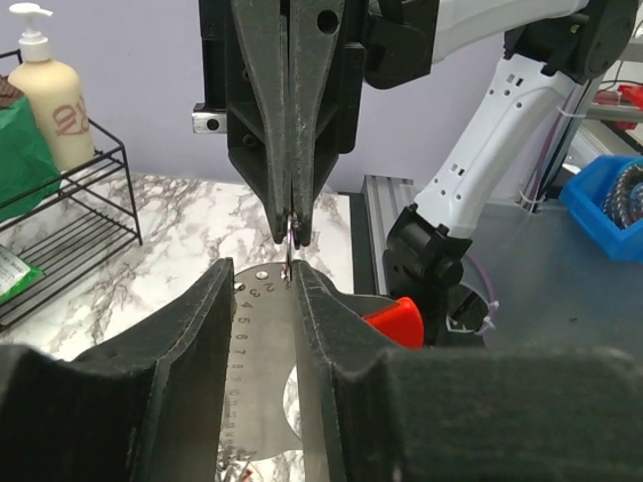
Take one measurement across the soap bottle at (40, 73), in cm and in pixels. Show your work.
Actual size ≈ 18.7 cm
Edges: (12, 5), (79, 165)
Apparent size = √((79 − 12)² + (165 − 5)²) = 173 px
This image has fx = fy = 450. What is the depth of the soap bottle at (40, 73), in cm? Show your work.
Depth = focal length × actual size ÷ apparent size = 450 × 18.7 ÷ 173 = 48.6 cm
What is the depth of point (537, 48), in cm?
42.3
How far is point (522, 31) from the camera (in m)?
0.428
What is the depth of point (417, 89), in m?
0.740
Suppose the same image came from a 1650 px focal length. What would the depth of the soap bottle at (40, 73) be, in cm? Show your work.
Depth = focal length × actual size ÷ apparent size = 1650 × 18.7 ÷ 173 = 178.4 cm
